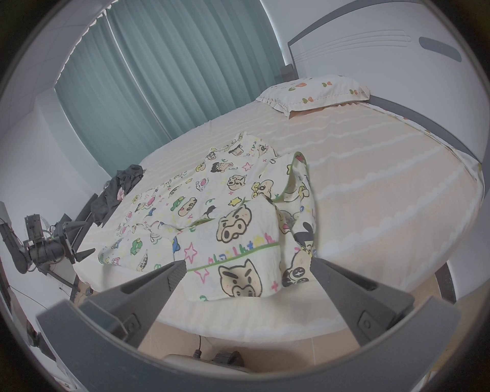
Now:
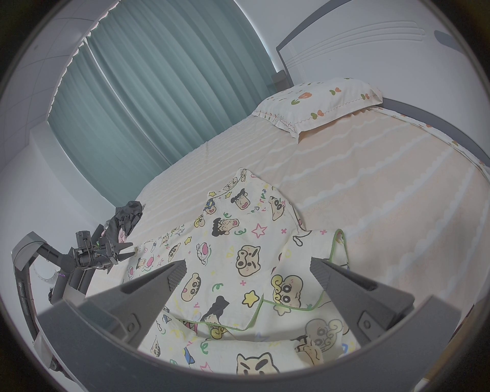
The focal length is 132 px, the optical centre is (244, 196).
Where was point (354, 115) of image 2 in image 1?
[341, 105]
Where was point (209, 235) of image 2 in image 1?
[208, 172]
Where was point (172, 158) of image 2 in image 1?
[174, 134]
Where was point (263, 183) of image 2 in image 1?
[254, 138]
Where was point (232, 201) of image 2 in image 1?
[229, 152]
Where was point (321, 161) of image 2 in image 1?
[302, 130]
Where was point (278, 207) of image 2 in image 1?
[263, 150]
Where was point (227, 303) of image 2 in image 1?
[216, 207]
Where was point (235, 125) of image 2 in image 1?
[239, 108]
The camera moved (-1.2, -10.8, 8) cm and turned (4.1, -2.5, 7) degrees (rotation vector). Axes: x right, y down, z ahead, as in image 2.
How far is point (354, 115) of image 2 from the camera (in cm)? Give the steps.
In image 1: (341, 105)
Lens distortion: too large to triangulate
Depth ≈ 32.0 cm
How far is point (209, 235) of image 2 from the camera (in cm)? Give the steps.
In image 1: (208, 172)
Lens distortion: small
Without the rotation = (208, 172) rotated by (-4.1, 2.5, -7) degrees = (212, 186)
Shift in y = 186 − 235 = -49 px
Pixels from centre = 186 − 196 = -10 px
Depth = (focal length × move down − pixels from centre × move ahead) / shift = (132 × (-10.8) − (-10) × 8) / (-49) = (-1425.6 − (-80)) / (-49) = -1345.6 / (-49) = 27.5 cm
